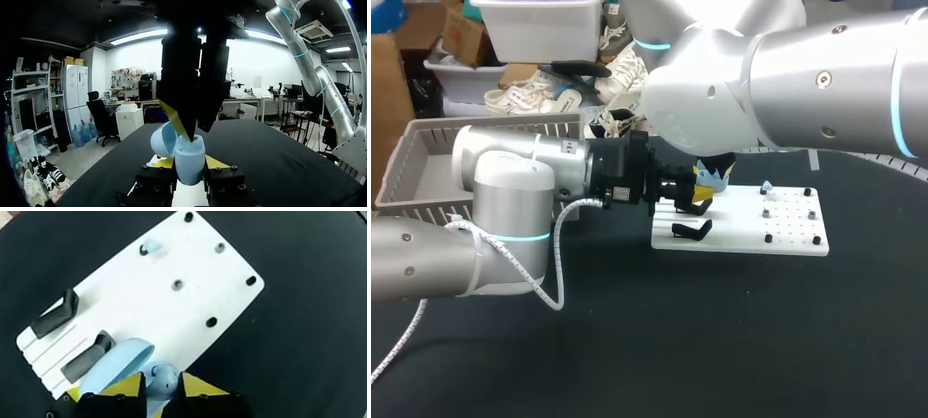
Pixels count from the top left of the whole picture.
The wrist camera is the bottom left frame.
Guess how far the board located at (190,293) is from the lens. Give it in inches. Approximately 10.8 in.
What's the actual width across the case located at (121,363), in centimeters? Maybe 1.5 cm.
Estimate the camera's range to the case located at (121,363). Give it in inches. Its depth is about 3.8 in.
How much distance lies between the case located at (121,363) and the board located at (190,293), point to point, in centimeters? Estimated: 18.7 cm.
